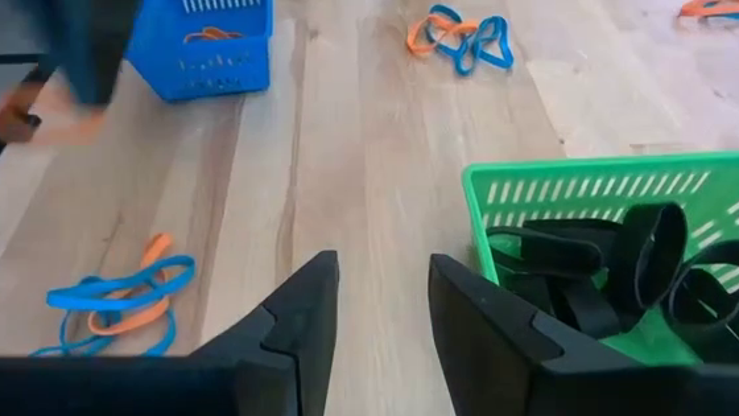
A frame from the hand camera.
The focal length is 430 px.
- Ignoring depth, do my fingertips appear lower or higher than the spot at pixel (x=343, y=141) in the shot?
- Lower.
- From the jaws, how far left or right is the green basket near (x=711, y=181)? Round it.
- Right 18cm.
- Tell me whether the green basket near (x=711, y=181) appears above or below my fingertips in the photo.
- Above.
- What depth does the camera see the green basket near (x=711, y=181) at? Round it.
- About 22cm.
